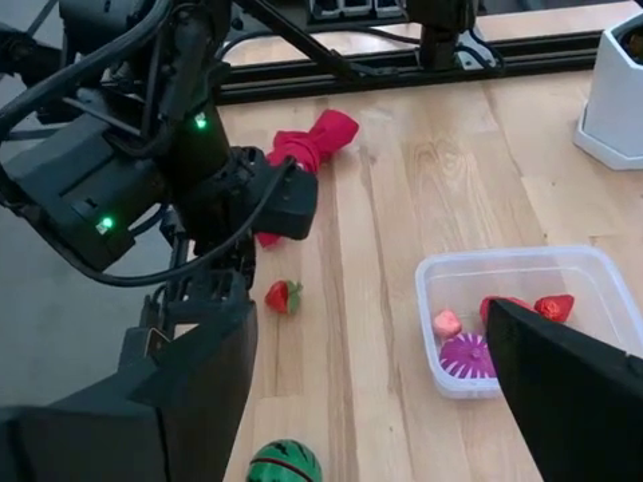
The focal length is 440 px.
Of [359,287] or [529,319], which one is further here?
[359,287]

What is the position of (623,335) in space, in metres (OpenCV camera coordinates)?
(0.246, 0.077, 0.346)

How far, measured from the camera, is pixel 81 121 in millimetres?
242

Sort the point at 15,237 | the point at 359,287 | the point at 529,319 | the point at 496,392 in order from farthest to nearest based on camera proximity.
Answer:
the point at 15,237
the point at 359,287
the point at 496,392
the point at 529,319

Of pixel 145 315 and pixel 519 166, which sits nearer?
pixel 145 315

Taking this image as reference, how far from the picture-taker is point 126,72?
0.234 m

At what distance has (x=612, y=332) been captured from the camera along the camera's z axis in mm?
360

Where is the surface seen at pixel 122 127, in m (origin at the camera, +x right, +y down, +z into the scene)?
(-0.109, -0.062, 0.238)

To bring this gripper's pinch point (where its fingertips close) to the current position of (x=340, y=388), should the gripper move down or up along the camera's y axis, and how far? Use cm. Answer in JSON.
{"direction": "down", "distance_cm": 12.2}

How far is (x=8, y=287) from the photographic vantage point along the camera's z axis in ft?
5.000

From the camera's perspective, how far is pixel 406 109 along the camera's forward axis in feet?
2.123

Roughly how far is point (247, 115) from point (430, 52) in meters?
0.294

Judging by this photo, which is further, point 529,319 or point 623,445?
point 529,319

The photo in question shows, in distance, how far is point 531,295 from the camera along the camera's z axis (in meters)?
0.425

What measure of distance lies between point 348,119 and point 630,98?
321mm

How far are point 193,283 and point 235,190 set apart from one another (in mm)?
73

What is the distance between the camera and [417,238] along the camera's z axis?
506 millimetres

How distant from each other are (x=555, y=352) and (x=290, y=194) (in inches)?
10.63

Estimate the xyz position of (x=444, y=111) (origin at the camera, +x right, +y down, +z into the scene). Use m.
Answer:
(0.181, -0.191, 0.635)

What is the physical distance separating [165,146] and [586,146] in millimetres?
538

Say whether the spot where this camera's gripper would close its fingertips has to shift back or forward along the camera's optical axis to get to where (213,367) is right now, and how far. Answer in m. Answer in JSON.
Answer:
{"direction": "back", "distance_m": 0.032}

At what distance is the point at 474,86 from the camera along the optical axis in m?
0.664

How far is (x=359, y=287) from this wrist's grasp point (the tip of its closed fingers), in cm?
36.9

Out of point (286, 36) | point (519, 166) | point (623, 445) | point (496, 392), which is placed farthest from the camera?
point (286, 36)

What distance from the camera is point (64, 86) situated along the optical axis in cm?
20.9

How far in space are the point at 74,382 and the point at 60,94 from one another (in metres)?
1.353

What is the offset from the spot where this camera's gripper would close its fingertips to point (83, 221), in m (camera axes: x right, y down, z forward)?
(-0.138, -0.029, 0.120)
